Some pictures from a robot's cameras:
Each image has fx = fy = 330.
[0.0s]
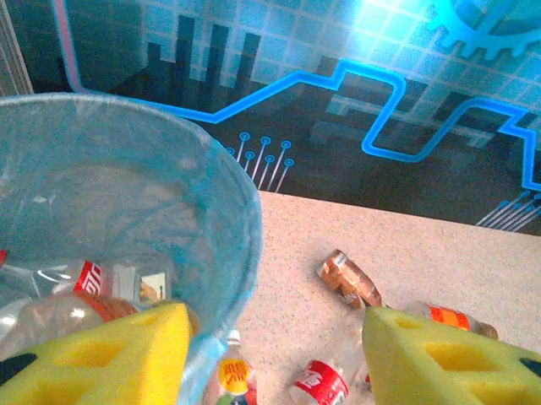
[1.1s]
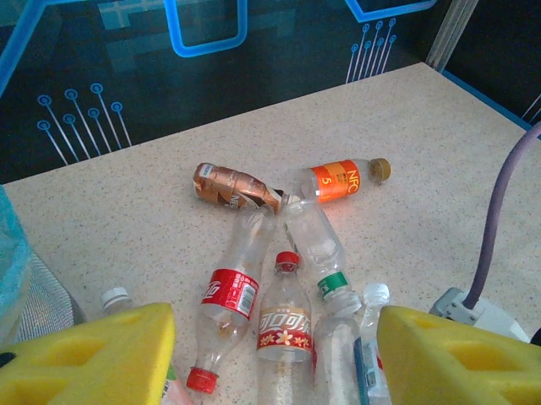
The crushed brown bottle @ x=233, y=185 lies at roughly 48.9 centimeters from the camera.
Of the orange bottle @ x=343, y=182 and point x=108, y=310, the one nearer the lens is point x=108, y=310.
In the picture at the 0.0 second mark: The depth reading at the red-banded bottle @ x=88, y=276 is 34.6 centimeters.
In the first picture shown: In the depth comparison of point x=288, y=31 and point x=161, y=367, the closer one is point x=161, y=367.
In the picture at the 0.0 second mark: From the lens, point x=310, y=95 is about 50.2 centimeters away.
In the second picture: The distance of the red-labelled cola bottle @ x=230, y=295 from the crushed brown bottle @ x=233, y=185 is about 17.4 centimeters.
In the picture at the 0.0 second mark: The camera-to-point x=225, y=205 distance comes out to 28.3 centimeters.
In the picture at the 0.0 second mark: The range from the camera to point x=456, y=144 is 58.5 centimeters.
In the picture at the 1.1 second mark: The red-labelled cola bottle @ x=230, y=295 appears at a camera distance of 37.5 centimeters.
